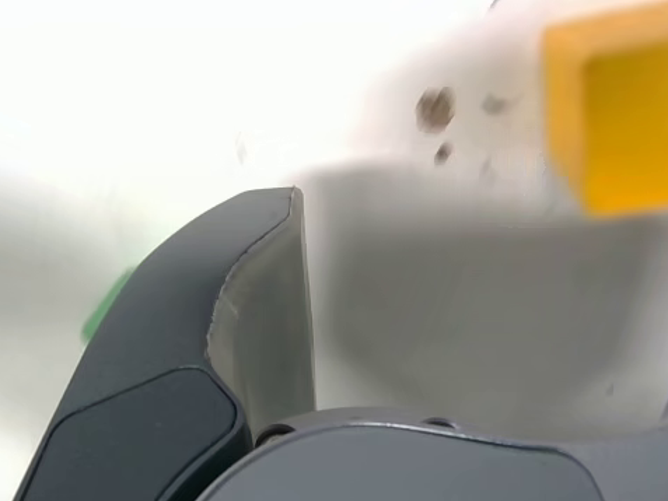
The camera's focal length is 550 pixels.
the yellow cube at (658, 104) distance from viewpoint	0.121 meters
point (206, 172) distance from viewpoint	0.188 meters
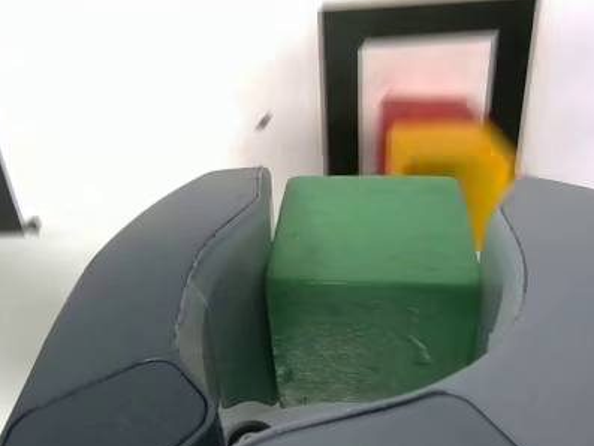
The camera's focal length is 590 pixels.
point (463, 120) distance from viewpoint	0.272 meters
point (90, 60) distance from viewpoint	0.277 meters
